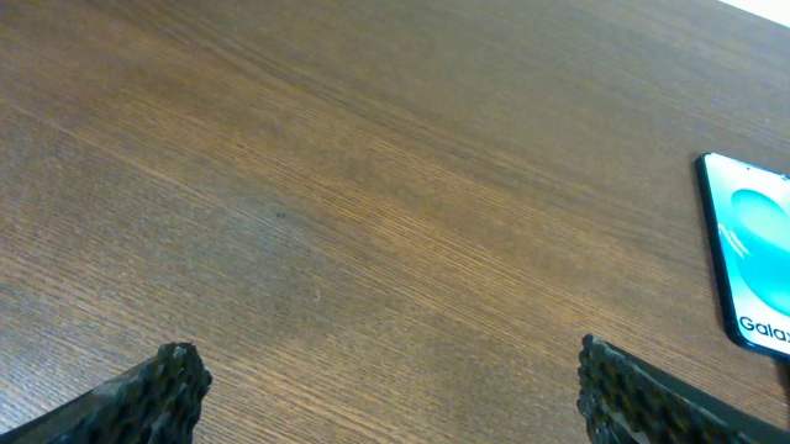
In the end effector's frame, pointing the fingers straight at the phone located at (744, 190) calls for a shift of 0.259 meters right and 0.036 meters down.
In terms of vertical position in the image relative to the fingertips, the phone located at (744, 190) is further up.
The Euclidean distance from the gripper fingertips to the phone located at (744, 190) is 0.332 meters.
